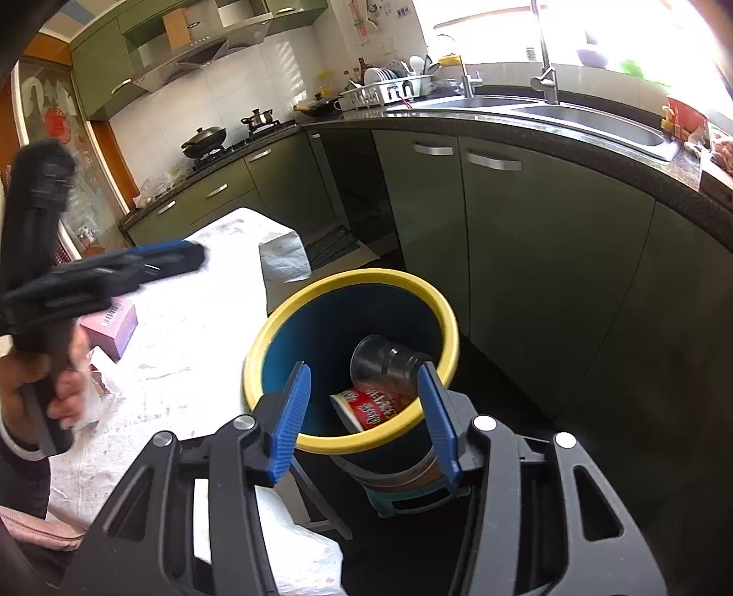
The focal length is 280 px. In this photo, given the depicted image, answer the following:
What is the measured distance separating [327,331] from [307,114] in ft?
5.635

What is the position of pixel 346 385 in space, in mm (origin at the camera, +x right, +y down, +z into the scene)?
(-28, 133, 425)

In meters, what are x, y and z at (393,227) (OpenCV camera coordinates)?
(0.111, -0.273, 1.033)

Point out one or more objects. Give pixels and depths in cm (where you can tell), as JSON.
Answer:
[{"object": "tabletop", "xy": [193, 339], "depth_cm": 28.1}, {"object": "steel sink", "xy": [587, 119]}, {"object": "pink box", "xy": [112, 328]}]

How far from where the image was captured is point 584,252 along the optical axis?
339 millimetres

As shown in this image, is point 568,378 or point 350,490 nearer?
point 568,378

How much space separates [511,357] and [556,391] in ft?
0.572

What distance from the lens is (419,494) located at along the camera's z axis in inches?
17.92

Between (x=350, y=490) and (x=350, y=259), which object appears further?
(x=350, y=259)

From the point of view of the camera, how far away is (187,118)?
1.399 meters

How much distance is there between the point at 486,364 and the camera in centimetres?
85.6

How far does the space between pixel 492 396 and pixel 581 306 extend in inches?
19.03

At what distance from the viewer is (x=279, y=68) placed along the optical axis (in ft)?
4.822

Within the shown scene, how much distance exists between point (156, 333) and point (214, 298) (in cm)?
10.8

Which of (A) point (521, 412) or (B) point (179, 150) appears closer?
(A) point (521, 412)

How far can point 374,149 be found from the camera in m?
0.817

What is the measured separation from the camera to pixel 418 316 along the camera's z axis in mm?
326

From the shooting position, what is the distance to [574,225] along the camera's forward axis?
335 mm
